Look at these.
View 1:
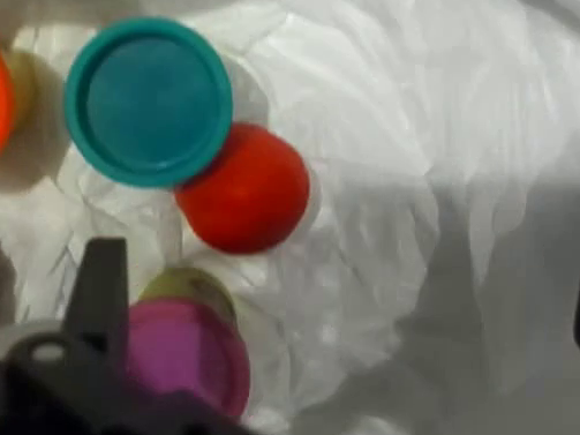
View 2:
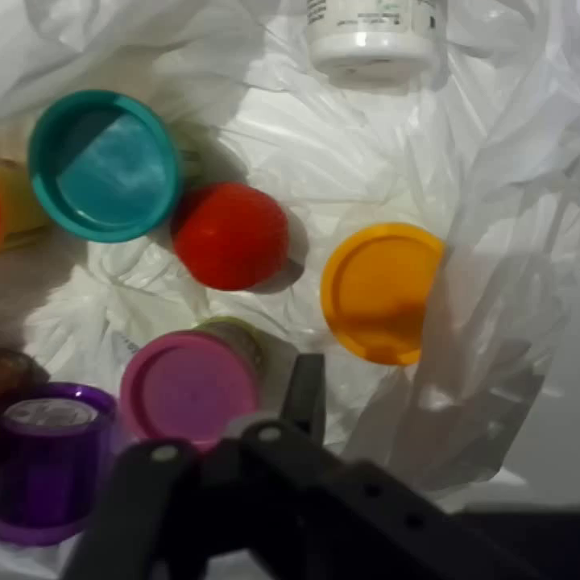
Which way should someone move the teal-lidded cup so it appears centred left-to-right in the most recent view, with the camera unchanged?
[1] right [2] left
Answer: 1
